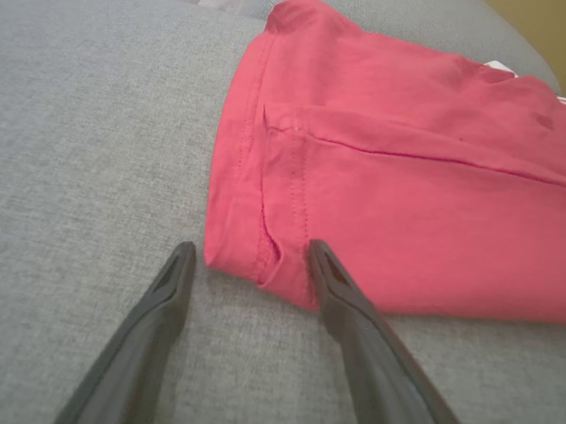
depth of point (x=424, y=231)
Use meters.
0.118
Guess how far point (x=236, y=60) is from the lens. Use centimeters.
18.3
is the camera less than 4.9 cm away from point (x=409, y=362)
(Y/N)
N
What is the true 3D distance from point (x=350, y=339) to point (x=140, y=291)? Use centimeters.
6.3
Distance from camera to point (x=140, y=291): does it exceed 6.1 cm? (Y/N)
Y
